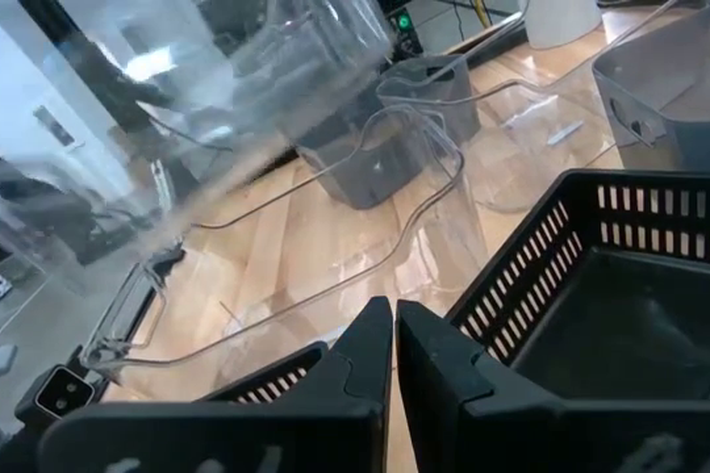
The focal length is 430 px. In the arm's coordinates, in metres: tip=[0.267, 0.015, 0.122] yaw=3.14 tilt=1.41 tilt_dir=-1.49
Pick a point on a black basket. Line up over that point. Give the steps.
Black basket: pixel (619, 301)
Where the gripper would land: below the image
Offset right in the image ≈ 0.087 m
Offset up in the image ≈ 0.101 m
Image right, in the arm's axes = (cos(yaw), sin(yaw)) = (cos(3.14), sin(3.14)) = (-1.000, 0.002)
Image up, in the arm's axes = (-sin(yaw), cos(yaw)) = (-0.002, -1.000)
Move = offset right × image right + offset up × image up = 0.087 × (-1.000, 0.002) + 0.101 × (-0.002, -1.000) = (-0.087, -0.101) m
Target = tip + move = (0.267, 0.015) + (-0.087, -0.101) = (0.180, -0.086) m
Distance to move = √((-0.087)² + (-0.101)²) = 0.133 m
Lined up to begin with (within 0.02 m)? 0.133 ≥ 0.02, so no
